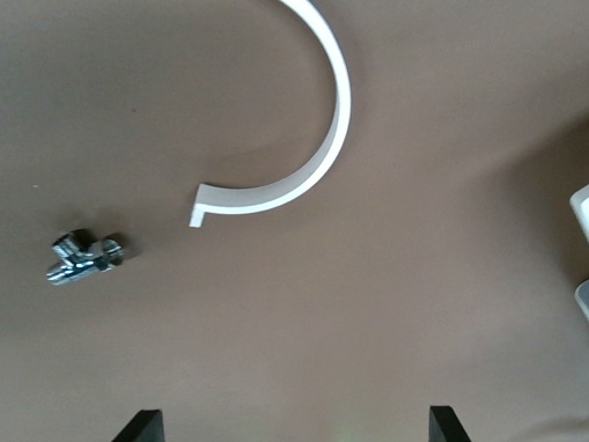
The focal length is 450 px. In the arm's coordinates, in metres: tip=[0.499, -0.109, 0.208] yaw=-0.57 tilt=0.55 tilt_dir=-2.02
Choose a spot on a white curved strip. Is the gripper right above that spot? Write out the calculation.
White curved strip: pixel (212, 199)
Going straight down, the gripper lands at: (290, 165)
Gap right in the picture ~ -0.058 m
Gap up in the picture ~ -0.017 m
Picture right, in the arm's axes = (cos(yaw), sin(yaw)) = (cos(-0.57), sin(-0.57)) = (0.842, -0.540)
Picture up, in the arm's axes = (-sin(yaw), cos(yaw)) = (0.540, 0.842)
Move = gap right * picture right + gap up * picture up = -0.058 * (0.842, -0.540) + (-0.017) * (0.540, 0.842) = (-0.058, 0.017) m
New position = tip + move = (0.499, -0.109) + (-0.058, 0.017) = (0.441, -0.092) m
Distance to move = sqrt((-0.058)**2 + 0.017**2) = 0.060 m
Lined up (within 0.02 m)? 0.060 >= 0.02, so no
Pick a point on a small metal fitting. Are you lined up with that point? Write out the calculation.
Small metal fitting: pixel (86, 255)
Going straight down, the gripper lands at: (290, 165)
Gap right in the picture ~ -0.164 m
Gap up in the picture ~ -0.060 m
Picture right, in the arm's axes = (cos(yaw), sin(yaw)) = (cos(-0.57), sin(-0.57)) = (0.842, -0.540)
Picture up, in the arm's axes = (-sin(yaw), cos(yaw)) = (0.540, 0.842)
Move = gap right * picture right + gap up * picture up = -0.164 * (0.842, -0.540) + (-0.060) * (0.540, 0.842) = (-0.170, 0.038) m
New position = tip + move = (0.499, -0.109) + (-0.170, 0.038) = (0.329, -0.071) m
Distance to move = sqrt((-0.170)**2 + 0.038**2) = 0.174 m
Lined up (within 0.02 m)? 0.174 >= 0.02, so no
